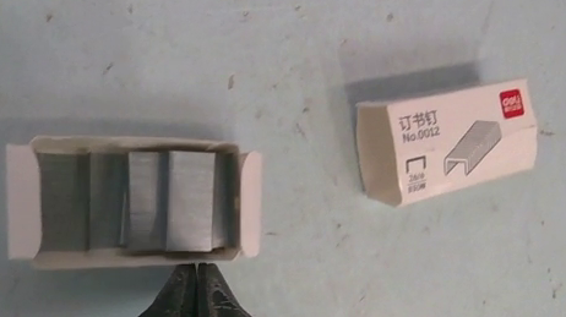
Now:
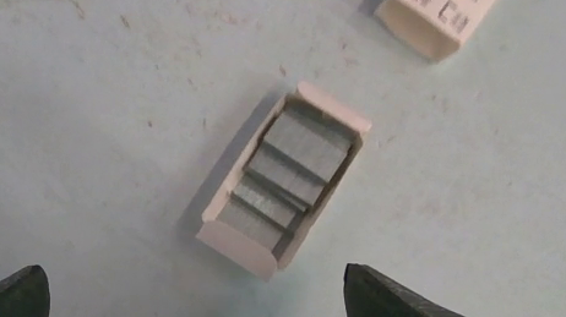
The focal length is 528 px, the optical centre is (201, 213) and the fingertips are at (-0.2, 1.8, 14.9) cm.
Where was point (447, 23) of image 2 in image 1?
[407, 175]
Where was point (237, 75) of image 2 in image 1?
[184, 44]
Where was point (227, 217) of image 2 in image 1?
[53, 170]
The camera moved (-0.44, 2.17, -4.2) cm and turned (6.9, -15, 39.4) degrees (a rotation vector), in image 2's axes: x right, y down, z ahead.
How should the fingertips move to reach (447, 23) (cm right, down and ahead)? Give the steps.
In image 1: (407, 175)
Lens distortion: small
Corrected for the turn = (407, 175) rotated by (-6.9, 15, -39.4) degrees = (509, 47)
Parallax in x = 509 − 447 = 62 px
Pixels from centre = 509 − 201 = 308 px
Depth = (focal length × move right − pixels from centre × move ahead) ÷ parallax = (528 × (-0.44) − 308 × (-4.2)) ÷ 62 = (-232.32 − (-1293.6)) ÷ 62 = 1061.28 ÷ 62 = 17.1 cm
Right of the camera = (x − centre x) × depth ÷ focal length = (447 − 201) × 17.1 ÷ 528 = 8.0 cm
Down from the camera = (y − centre y) × depth ÷ focal length = (23 − 213) × 17.1 ÷ 528 = -6.2 cm
Offset = (right, down, depth) − fingertips = (8.0, -6.2, 17.1) − (-0.2, 1.8, 14.9) = (8.2, -8.0, 2.2) cm
Is that point where the fingertips would close? no
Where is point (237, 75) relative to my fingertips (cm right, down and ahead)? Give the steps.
In image 1: (184, 44)
Lens distortion: small
Corrected for the turn = (184, 44) rotated by (-6.9, 15, -39.4) degrees = (231, 110)
Parallax in y = 110 − 75 = 35 px
Pixels from centre = 110 − 213 = -103 px
Depth = (focal length × move down − pixels from centre × move ahead) ÷ parallax = (528 × 2.17 − (-103) × (-4.2)) ÷ 35 = (1145.76 − 432.6) ÷ 35 = 713.16 ÷ 35 = 20.4 cm
Right of the camera = (x − centre x) × depth ÷ focal length = (237 − 201) × 20.4 ÷ 528 = 1.4 cm
Down from the camera = (y − centre y) × depth ÷ focal length = (75 − 213) × 20.4 ÷ 528 = -5.3 cm
Offset = (right, down, depth) − fingertips = (1.4, -5.3, 20.4) − (-0.2, 1.8, 14.9) = (1.6, -7.1, 5.5) cm
Is that point where the fingertips would close? no
